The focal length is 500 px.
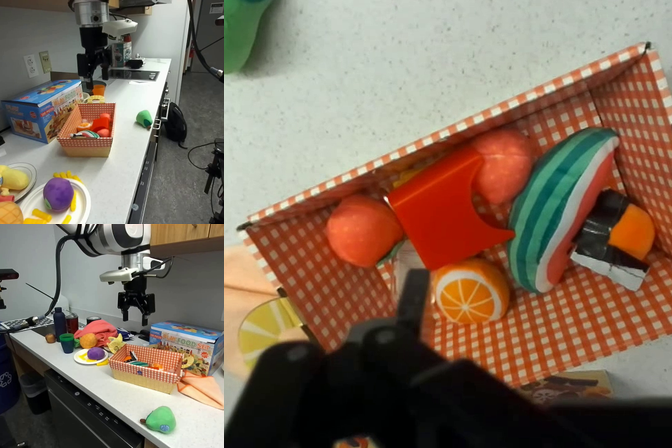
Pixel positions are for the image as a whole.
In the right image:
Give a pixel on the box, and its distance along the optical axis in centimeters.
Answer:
[659, 161], 31.1 centimeters

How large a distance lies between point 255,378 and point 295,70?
0.323 m

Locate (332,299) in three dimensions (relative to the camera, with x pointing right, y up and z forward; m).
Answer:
(-0.083, -0.055, 0.367)

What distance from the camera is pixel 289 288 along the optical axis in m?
0.337

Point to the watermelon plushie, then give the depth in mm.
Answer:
(557, 210), 341 mm

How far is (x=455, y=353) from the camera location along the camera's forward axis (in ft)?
1.283

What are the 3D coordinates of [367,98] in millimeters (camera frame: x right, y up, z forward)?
(-61, 95, 384)

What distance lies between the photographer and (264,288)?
434 mm

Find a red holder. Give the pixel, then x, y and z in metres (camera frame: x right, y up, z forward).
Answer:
(446, 211), at (-0.001, 0.008, 0.349)

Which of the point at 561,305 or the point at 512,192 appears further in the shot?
the point at 561,305

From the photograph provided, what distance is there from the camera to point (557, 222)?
343 millimetres

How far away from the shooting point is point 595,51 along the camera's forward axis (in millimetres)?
361

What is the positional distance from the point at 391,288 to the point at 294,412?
32.6 cm

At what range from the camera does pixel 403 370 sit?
103 mm

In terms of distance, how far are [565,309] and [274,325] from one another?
0.206 metres

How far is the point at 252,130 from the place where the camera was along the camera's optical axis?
39.9cm

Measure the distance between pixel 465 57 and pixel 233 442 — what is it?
12.90 inches

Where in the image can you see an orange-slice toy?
[472, 294]

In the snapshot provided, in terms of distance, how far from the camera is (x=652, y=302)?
13.53 inches

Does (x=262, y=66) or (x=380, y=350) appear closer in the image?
(x=380, y=350)

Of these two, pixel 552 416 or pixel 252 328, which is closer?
pixel 552 416
